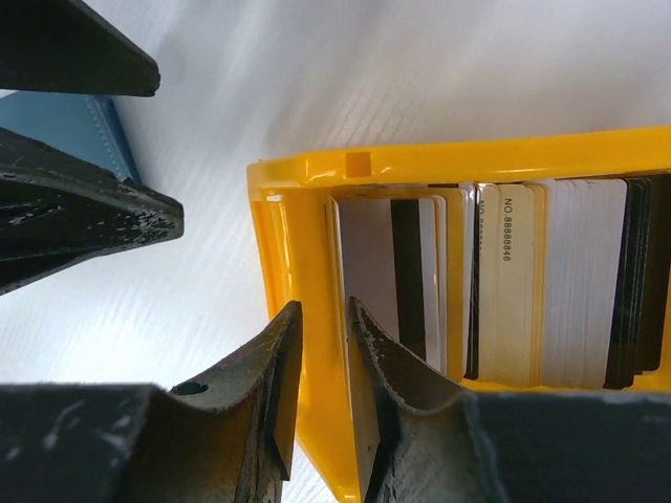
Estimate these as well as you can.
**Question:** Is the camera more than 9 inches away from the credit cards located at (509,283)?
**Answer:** no

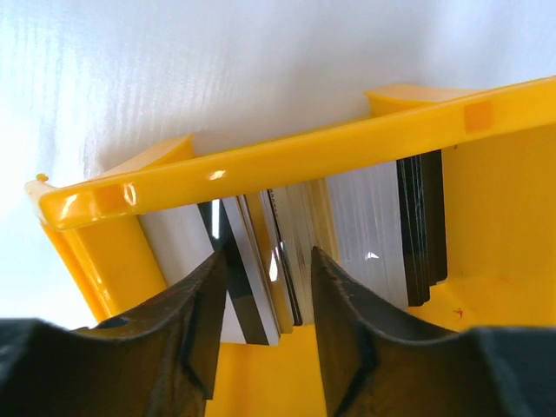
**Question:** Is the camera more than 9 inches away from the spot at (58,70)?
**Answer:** no

